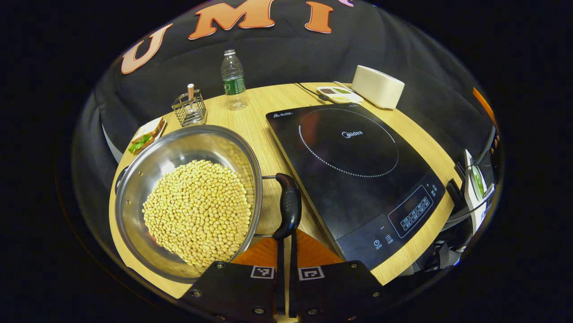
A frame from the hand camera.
How far into the scene is the round wooden table @ (x=255, y=116), counting from the camera?
[1] 35.8 cm
[2] 22.0 cm
[3] 13.6 cm
[1] 35.8 cm
Could you tell me how far apart the induction cooktop @ (x=353, y=170) and the round wooden table @ (x=255, y=116) really are?
[1] 47.8 cm
[2] 29.4 cm
[2] 29.4 cm
The small sectioned dish @ (x=340, y=93) or the steel pot @ (x=188, y=197), which one's closer?
[1] the small sectioned dish
[2] the steel pot
[2] the steel pot
Of the induction cooktop @ (x=353, y=170) and the white toaster @ (x=378, y=86), which one is farther from the camera?
[1] the white toaster
[2] the induction cooktop
[1] the white toaster
Which has the larger distance to the camera, point (x=236, y=262) or point (x=224, y=145)?
[1] point (x=236, y=262)
[2] point (x=224, y=145)
[2] point (x=224, y=145)
